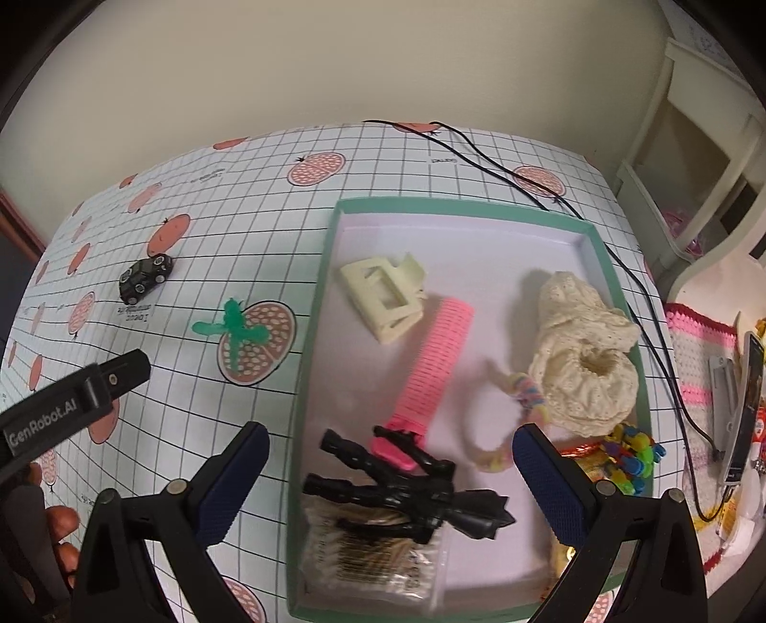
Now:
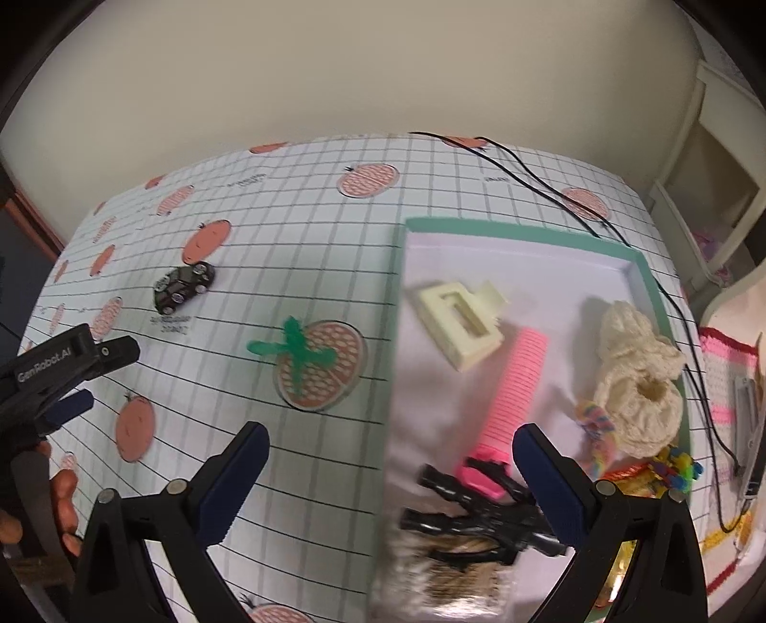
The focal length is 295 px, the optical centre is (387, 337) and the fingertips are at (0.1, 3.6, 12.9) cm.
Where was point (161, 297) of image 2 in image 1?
[125, 288]
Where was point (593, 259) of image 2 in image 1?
[539, 232]
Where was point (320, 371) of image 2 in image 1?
[255, 347]
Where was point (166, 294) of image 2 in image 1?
[129, 285]
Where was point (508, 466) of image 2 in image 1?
[420, 437]
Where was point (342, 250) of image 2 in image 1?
[284, 235]
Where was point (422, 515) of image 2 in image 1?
[324, 480]
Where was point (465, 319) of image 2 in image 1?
[390, 292]
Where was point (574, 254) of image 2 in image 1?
[517, 228]
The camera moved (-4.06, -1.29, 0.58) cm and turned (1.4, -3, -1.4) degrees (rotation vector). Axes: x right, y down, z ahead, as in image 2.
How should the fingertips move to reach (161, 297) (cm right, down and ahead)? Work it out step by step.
In image 1: (125, 288)
Lens distortion: too large to triangulate
Depth by eye ~ 22.2 cm
Right of the camera ~ -22.0 cm
Down from the camera ~ -3.9 cm
From the fingertips = (right, down, depth) - fingertips = (-22.0, -3.9, 22.2) - (0.1, 3.6, 12.9) = (-22.1, -7.5, 9.3) cm
Would the fingertips close on that exact spot? no
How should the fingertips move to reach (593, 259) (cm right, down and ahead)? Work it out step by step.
In image 1: (539, 232)
Lens distortion: too large to triangulate
Depth by eye ~ 21.8 cm
Right of the camera ~ 19.1 cm
Down from the camera ~ -7.3 cm
From the fingertips = (right, down, depth) - fingertips = (19.1, -7.3, 21.8) - (0.1, 3.6, 12.9) = (19.0, -10.9, 8.9) cm
Would the fingertips close on that exact spot? no
